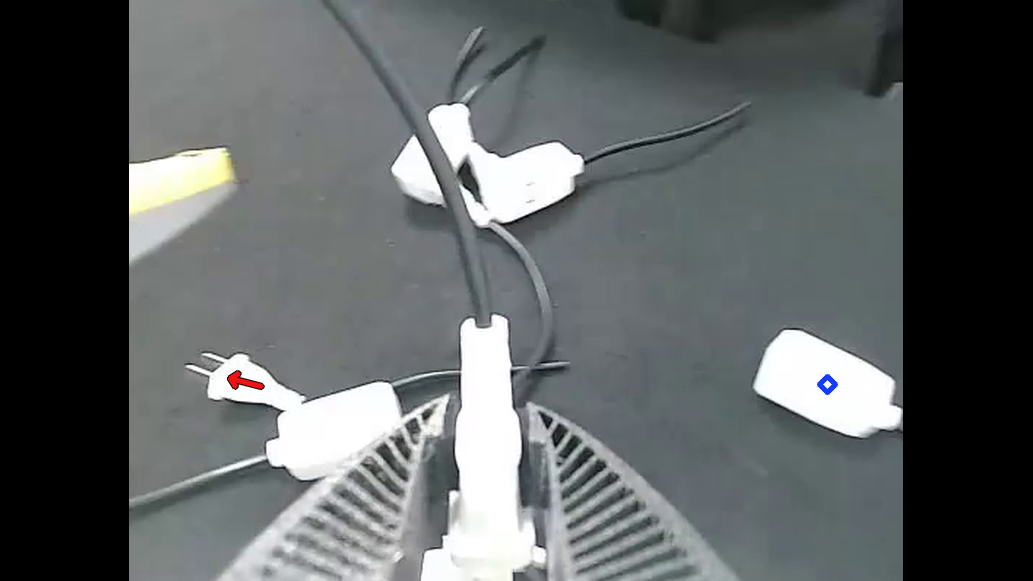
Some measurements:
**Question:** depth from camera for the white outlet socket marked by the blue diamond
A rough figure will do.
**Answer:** Approximately 287 millimetres.

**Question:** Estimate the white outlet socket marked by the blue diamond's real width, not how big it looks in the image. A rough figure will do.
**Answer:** roughly 33 millimetres

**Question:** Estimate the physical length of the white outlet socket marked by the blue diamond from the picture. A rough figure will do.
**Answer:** It's about 63 millimetres long.

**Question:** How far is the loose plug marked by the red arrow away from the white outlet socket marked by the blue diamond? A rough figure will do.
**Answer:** Around 264 millimetres.

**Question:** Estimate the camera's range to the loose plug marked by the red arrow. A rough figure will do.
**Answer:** Around 301 millimetres.

